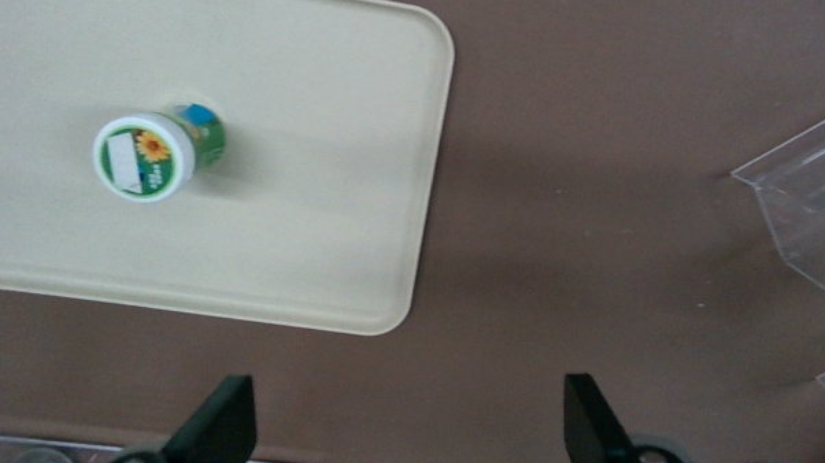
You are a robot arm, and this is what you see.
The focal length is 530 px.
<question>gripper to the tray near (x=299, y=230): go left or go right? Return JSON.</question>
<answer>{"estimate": "left"}</answer>
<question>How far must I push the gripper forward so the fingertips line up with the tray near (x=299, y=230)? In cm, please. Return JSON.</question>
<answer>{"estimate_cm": 26.8}</answer>
